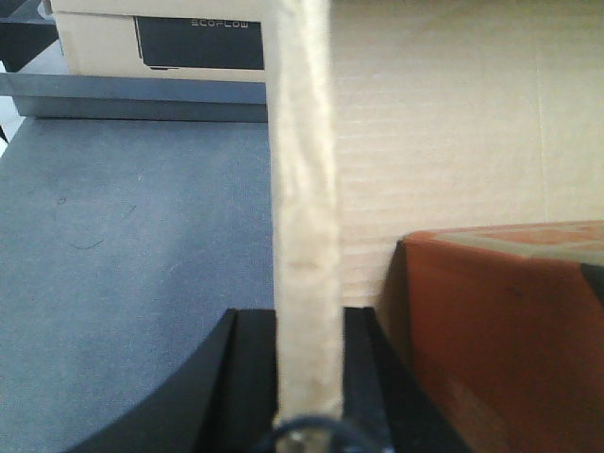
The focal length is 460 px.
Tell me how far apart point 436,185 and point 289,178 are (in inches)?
7.19

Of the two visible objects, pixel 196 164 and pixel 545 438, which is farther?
pixel 196 164

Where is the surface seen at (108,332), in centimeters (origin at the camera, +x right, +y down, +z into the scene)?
(-19.8, 13.7, 50.8)

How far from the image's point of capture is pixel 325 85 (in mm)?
81

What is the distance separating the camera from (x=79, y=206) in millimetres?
640

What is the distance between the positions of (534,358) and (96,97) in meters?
0.726

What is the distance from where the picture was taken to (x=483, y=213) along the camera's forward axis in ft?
0.825

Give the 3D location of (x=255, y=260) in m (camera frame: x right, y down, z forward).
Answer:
(-0.046, 0.069, 0.592)

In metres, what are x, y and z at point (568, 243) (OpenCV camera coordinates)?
(0.079, 0.011, 0.135)

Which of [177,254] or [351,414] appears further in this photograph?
[177,254]

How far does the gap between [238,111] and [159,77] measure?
0.130m

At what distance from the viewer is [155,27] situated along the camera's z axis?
2.286 ft

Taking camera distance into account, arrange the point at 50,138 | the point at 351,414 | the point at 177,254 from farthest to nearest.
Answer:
the point at 50,138 → the point at 177,254 → the point at 351,414

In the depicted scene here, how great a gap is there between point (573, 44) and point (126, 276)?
49.3 centimetres

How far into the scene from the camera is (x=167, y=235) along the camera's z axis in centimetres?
61.2

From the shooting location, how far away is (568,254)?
0.383ft

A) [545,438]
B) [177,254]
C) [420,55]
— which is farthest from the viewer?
[177,254]

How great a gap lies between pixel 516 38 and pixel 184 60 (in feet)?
1.831

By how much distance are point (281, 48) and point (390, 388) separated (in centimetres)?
6.0

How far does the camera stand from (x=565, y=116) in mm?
267

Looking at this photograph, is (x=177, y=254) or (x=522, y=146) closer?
(x=522, y=146)

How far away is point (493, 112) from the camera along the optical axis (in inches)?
10.06

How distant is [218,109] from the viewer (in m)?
0.759
